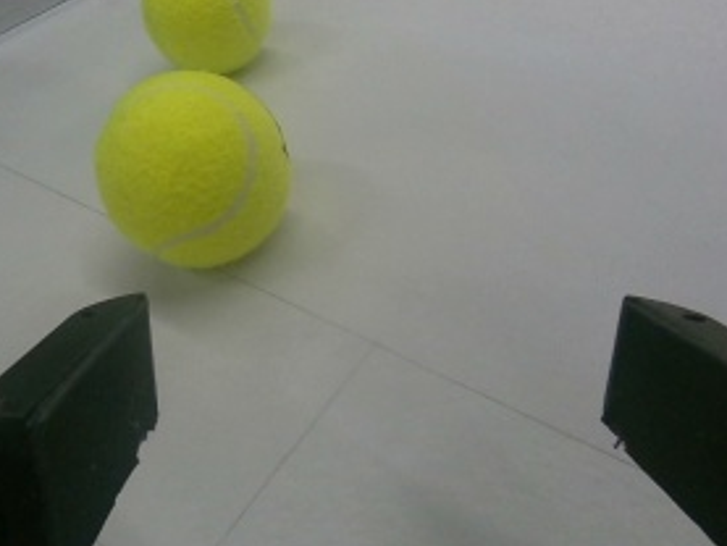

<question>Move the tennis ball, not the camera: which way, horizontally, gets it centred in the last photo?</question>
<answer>Right.</answer>
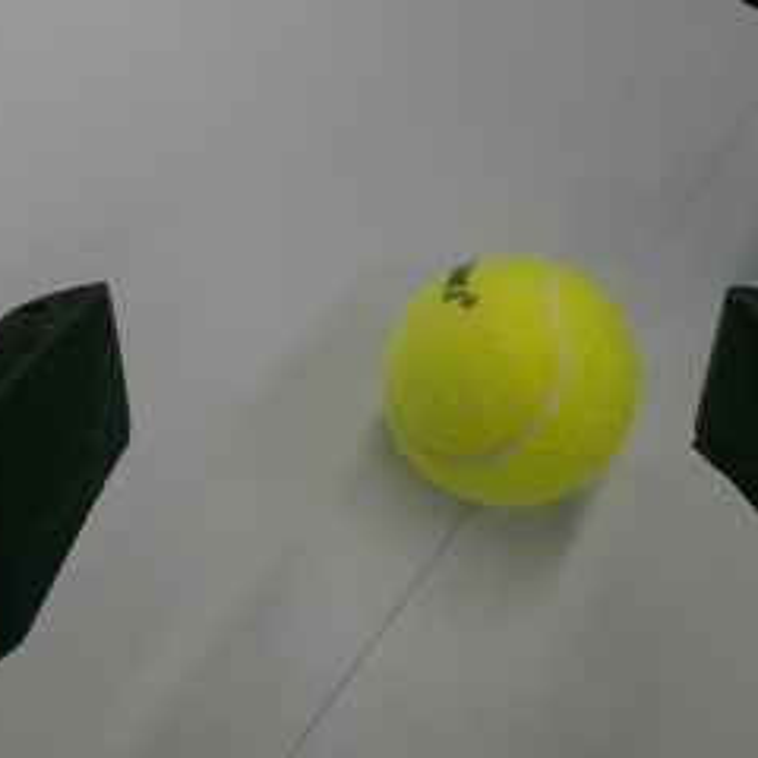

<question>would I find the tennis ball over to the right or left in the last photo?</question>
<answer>Right.</answer>
